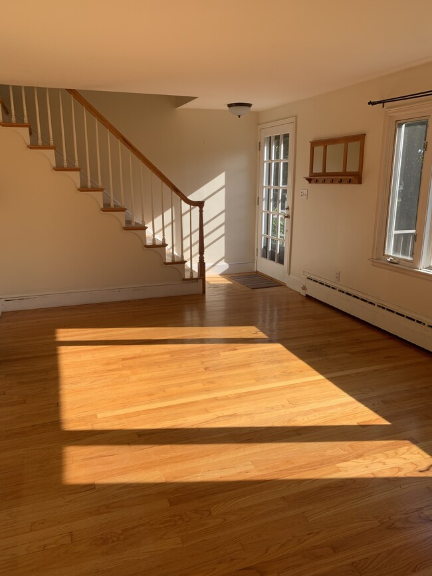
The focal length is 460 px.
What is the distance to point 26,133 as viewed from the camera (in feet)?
16.1

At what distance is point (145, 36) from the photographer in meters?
3.05

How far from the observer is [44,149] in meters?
5.00

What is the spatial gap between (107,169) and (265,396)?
4.12 meters

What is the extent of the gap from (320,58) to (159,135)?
319 cm

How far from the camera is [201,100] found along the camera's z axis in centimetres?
575

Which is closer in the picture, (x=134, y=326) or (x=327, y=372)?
(x=327, y=372)

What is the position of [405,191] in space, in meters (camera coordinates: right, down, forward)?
(1.78, -0.90, 4.27)

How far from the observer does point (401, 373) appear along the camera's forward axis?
3629 mm

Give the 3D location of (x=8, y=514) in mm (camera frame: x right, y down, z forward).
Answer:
(-970, 1058, 2125)

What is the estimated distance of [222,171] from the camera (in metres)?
6.87

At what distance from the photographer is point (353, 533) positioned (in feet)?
6.68

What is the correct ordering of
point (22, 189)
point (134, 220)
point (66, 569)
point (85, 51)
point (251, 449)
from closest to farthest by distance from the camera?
point (66, 569)
point (251, 449)
point (85, 51)
point (22, 189)
point (134, 220)

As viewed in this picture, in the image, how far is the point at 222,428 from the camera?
2.86m

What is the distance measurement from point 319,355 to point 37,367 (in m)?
2.39

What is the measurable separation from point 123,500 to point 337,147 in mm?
4278

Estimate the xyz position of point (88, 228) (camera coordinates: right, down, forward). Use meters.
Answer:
(-1.52, -0.71, 5.39)

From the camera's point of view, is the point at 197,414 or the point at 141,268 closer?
the point at 197,414

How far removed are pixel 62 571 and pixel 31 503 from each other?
0.47 metres

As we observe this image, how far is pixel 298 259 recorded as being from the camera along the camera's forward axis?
6.12m

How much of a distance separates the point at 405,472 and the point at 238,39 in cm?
289

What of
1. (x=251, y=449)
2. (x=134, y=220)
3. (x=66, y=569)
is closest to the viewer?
(x=66, y=569)

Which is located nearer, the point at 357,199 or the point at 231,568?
the point at 231,568
